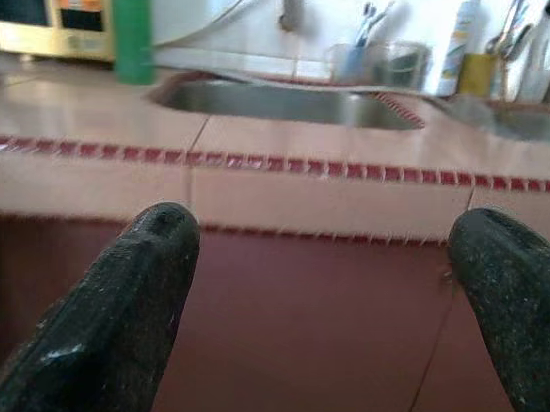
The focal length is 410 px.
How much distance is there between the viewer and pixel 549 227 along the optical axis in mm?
405

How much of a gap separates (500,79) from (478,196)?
59.3 cm

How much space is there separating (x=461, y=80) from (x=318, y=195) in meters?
0.661

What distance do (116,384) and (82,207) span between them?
0.355 m

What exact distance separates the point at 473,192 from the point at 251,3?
61.4 cm

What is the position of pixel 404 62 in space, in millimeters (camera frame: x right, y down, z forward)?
(250, -277, 758)

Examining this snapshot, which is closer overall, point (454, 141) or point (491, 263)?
point (491, 263)

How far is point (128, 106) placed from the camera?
50.0cm

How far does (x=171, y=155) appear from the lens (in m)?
0.369

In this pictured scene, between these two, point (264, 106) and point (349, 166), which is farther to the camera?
point (264, 106)

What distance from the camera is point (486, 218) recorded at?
8.8 cm

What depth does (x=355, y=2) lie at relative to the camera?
802 millimetres

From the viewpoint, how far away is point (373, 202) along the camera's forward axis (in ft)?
1.269

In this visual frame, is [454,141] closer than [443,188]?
No

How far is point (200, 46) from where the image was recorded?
0.824 metres

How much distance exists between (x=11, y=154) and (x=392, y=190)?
34.3 cm

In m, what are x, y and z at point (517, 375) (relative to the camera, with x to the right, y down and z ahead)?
(0.045, 0.032, 0.073)

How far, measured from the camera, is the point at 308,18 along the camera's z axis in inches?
31.94

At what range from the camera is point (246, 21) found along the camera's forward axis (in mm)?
808

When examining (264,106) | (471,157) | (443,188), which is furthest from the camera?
(264,106)

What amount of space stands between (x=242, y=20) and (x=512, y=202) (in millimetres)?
634

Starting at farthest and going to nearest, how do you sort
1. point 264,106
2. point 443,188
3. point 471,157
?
point 264,106, point 471,157, point 443,188

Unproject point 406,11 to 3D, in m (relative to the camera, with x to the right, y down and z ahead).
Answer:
(0.274, -0.405, 0.813)
